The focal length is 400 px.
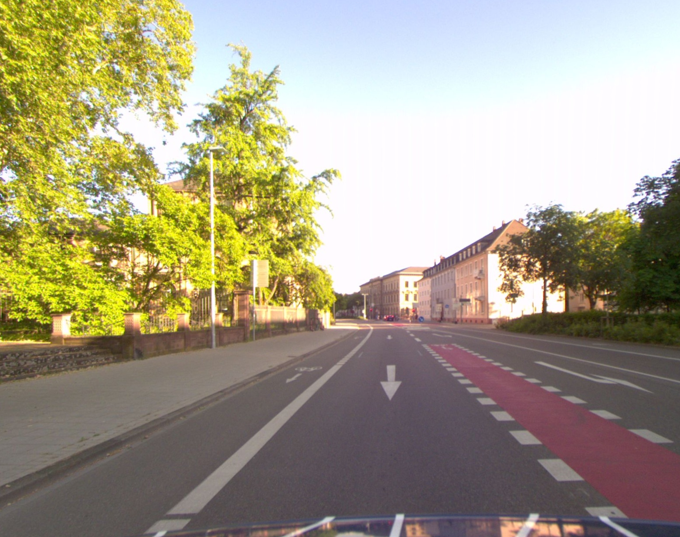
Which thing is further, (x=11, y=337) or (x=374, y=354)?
(x=11, y=337)

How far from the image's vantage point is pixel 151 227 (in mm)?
17010

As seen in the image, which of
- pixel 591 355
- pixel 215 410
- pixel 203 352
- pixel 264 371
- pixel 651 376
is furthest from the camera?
pixel 203 352

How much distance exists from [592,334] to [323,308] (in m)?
26.9

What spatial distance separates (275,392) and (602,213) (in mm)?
44586

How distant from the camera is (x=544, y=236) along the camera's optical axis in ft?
94.3

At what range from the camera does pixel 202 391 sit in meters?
8.79

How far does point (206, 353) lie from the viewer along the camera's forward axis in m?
16.5

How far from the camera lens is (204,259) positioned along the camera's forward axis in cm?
1684

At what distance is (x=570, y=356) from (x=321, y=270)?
85.4 feet

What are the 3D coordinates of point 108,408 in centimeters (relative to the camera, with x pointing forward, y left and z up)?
(736, 392, -246)

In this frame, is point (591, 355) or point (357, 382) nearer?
point (357, 382)

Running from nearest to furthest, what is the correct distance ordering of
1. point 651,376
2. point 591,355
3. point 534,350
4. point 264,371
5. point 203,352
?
point 651,376 → point 264,371 → point 591,355 → point 534,350 → point 203,352

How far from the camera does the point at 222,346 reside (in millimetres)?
19137

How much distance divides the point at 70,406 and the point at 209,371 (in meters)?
4.25

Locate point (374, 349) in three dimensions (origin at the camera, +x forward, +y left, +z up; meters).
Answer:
(18.36, -1.71, -3.83)

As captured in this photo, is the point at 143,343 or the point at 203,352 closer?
the point at 143,343

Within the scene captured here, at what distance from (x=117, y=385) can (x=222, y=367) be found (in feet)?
11.0

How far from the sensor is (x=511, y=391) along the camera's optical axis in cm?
751

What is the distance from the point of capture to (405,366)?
1206 centimetres

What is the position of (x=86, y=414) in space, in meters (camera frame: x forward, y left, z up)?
(6.98, 4.06, -2.42)

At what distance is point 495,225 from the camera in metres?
70.7

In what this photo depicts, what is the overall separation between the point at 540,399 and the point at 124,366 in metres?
11.6
